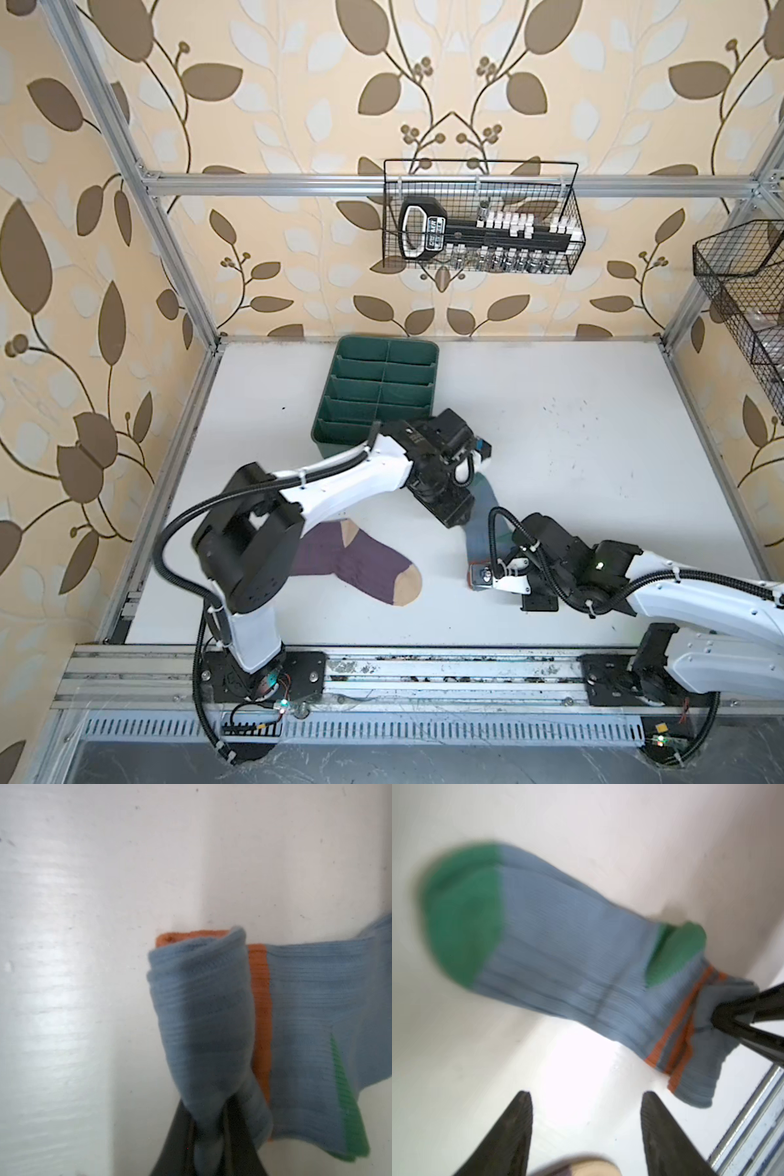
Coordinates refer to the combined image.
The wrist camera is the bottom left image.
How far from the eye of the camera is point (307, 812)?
0.112 metres

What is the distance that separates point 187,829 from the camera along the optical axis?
9.9 cm

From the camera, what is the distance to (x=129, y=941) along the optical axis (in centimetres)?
9.7

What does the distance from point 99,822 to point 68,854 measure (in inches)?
0.70

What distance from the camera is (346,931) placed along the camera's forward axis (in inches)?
4.83

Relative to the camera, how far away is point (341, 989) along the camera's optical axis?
0.376 feet

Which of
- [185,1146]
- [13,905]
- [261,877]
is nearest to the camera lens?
[185,1146]

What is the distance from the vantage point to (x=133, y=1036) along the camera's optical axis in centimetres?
10.1

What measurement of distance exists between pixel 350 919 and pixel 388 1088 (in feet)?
0.348

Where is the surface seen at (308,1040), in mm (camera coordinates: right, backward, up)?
(58, -112, -29)

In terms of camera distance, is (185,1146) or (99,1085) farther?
(99,1085)

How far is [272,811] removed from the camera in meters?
0.108

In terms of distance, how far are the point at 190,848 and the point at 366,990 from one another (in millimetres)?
118

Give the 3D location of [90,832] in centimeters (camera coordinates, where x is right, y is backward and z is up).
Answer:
(-4.3, -9.1, 5.7)

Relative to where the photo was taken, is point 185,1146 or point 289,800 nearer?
point 185,1146

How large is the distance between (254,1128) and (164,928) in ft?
0.290

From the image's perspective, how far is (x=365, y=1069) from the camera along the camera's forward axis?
128 millimetres
